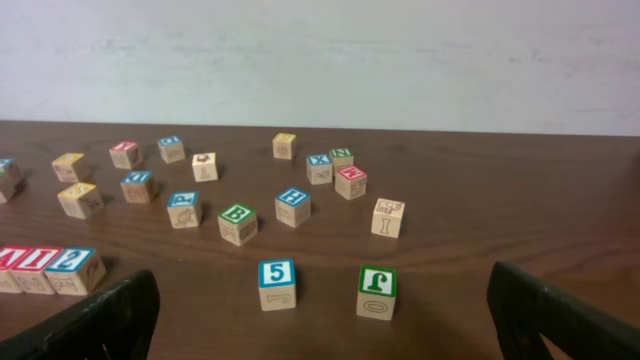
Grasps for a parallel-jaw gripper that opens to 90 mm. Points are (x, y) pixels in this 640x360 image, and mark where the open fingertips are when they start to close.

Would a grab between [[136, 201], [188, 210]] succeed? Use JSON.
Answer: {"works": false, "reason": "finger_hits_object"}

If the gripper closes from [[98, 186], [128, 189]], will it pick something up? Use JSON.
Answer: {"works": false, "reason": "misses"}

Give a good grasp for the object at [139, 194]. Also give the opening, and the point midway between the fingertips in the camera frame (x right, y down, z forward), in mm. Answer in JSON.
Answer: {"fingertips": [[116, 191], [163, 200]], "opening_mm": 74, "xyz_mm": [-226, 23, 411]}

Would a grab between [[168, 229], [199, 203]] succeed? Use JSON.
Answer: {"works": true}

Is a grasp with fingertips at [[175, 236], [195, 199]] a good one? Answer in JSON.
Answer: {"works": true}

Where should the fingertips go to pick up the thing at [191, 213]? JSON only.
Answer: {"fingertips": [[164, 217], [210, 214]]}

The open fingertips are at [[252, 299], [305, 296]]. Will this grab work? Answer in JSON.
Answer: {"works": true}

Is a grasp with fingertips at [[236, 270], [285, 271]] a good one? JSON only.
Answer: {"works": false, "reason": "finger_hits_object"}

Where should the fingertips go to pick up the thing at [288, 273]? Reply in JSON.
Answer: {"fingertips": [[249, 294], [307, 287]]}

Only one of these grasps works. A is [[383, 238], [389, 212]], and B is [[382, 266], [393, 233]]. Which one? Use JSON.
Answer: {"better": "A", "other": "finger_hits_object"}

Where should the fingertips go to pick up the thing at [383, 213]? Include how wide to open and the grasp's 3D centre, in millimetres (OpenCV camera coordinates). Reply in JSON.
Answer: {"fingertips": [[358, 214], [418, 224]], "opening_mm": 67, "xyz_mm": [81, 47, 372]}

